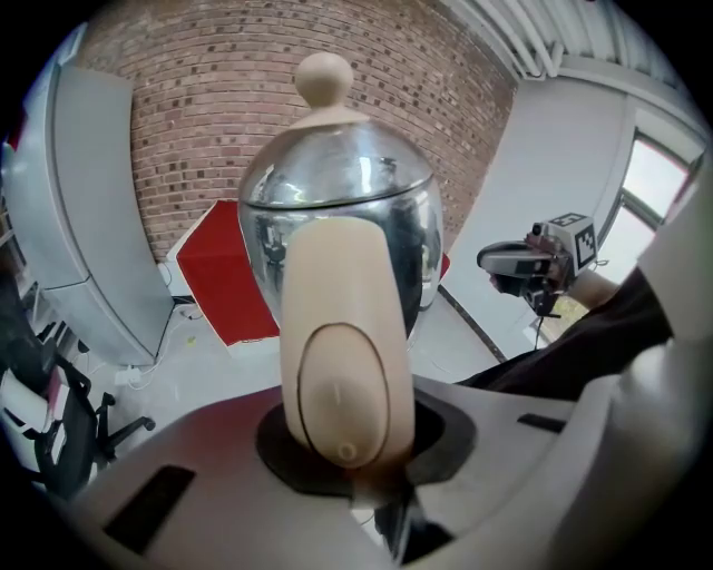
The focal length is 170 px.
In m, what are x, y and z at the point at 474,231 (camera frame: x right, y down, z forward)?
(1.234, -0.591, 1.513)

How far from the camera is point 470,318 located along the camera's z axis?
1548 mm

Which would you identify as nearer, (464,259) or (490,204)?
(490,204)

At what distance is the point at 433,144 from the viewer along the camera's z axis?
3.104 ft

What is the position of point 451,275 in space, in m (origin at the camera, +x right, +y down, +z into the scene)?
(1.092, -0.129, 1.783)

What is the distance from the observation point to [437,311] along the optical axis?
1613mm

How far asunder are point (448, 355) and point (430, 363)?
0.689ft

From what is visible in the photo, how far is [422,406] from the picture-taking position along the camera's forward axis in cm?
6.4

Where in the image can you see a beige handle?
(340, 369)

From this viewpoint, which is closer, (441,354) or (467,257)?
(441,354)

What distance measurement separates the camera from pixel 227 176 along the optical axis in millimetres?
695

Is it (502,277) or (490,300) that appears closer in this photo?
(502,277)

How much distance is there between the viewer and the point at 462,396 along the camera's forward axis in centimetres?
6.4

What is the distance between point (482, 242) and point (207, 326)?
2.445 m

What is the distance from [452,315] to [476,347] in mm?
406

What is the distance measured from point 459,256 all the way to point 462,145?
1.119 m

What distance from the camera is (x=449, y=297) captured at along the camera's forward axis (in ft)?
5.835

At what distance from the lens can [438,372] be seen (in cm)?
111.5
